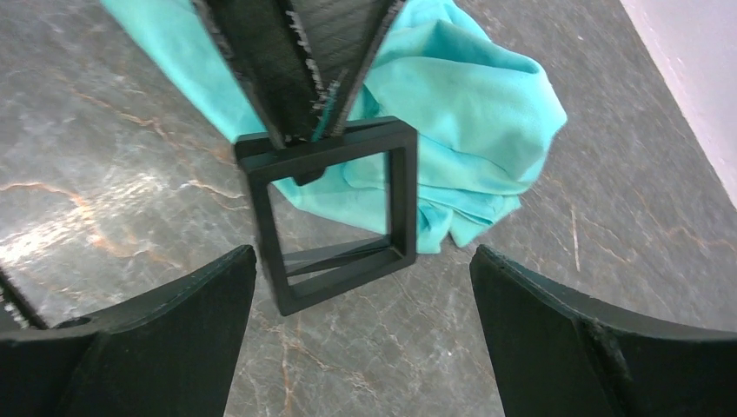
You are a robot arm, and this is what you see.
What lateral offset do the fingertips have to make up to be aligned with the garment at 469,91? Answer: My estimate is 2.6 inches to the right.
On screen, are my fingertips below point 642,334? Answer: No.
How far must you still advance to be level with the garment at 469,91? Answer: 5.0 inches along the approach axis.
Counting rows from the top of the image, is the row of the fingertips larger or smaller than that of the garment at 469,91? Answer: The row number is larger for the fingertips.
